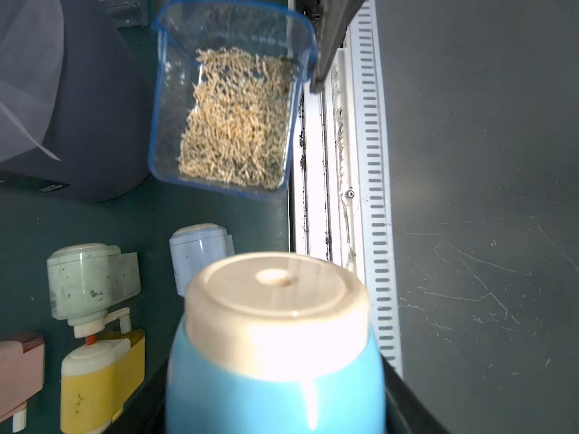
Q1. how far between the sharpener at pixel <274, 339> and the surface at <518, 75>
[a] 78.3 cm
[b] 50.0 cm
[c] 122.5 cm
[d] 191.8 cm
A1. b

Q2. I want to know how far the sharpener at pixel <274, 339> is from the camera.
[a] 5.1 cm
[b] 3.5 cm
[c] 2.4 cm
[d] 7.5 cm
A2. a

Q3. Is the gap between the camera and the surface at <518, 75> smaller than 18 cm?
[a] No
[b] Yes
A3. a

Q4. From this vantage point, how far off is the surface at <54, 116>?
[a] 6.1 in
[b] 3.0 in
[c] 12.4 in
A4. a

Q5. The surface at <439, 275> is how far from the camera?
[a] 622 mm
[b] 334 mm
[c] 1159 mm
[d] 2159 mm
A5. b

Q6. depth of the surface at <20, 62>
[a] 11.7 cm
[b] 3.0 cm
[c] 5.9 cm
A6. a

